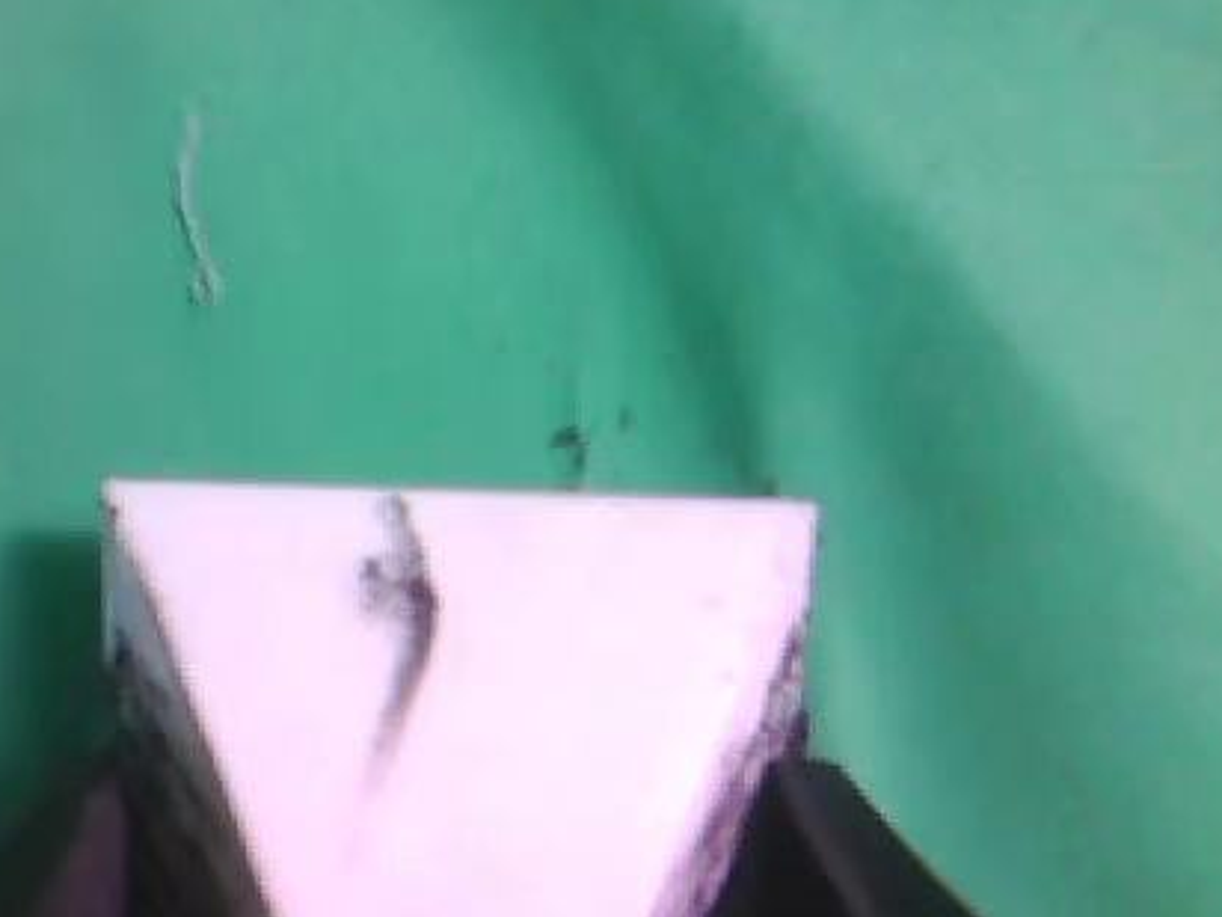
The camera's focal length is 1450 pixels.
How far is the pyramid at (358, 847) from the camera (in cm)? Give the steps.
True size ~ 4.6 cm
Edge pixels: (135, 841), (749, 859)
Apparent size = sqrt((749 - 135)**2 + (859 - 841)**2) = 614 px
Distance = focal length * true size / apparent size = 1450 * 4.6 / 614 = 10.9 cm
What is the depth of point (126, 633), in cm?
11.7
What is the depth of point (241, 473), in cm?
14.8
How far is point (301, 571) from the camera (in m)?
0.114
